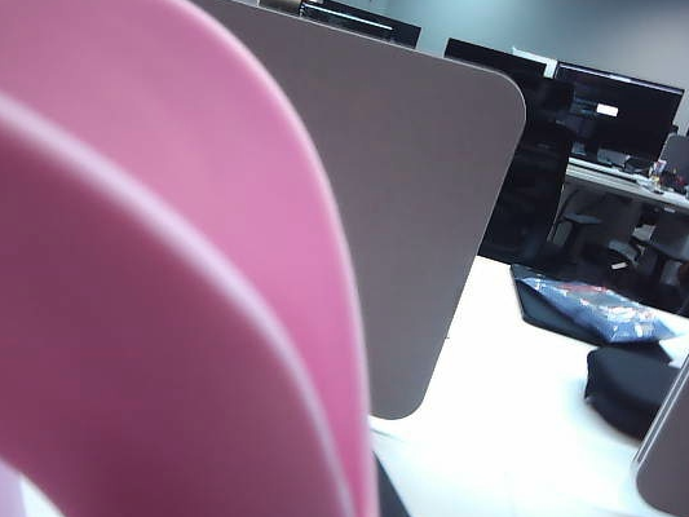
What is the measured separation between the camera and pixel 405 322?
1.705 ft

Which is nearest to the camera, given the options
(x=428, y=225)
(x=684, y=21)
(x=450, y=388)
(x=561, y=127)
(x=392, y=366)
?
(x=428, y=225)

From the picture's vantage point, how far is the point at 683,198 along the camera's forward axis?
319.0 centimetres

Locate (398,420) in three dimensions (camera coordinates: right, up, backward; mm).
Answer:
(55, -165, -606)

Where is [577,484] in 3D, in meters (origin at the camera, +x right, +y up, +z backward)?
(0.228, -0.221, -0.588)

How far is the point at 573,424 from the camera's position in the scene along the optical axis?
0.69 meters

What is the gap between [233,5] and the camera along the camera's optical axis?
444 mm

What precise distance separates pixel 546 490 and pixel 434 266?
0.816 ft

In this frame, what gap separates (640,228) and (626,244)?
0.14 meters

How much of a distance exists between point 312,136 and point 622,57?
482.4 cm

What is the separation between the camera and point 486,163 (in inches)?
18.43

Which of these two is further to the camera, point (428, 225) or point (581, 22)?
point (581, 22)

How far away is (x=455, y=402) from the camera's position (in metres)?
0.67

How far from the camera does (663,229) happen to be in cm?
326.0

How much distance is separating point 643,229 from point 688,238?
244 mm

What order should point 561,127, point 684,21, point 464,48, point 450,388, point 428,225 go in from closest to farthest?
1. point 428,225
2. point 450,388
3. point 561,127
4. point 464,48
5. point 684,21

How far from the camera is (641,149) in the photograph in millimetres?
3255

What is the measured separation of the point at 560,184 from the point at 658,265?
1.931 ft

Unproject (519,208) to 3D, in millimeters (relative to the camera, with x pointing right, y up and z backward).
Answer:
(759, 217, -2568)

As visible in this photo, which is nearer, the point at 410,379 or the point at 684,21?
the point at 410,379

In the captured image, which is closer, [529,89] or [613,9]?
[529,89]

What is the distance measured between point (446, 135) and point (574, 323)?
621 mm

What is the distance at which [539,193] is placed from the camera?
99.13 inches
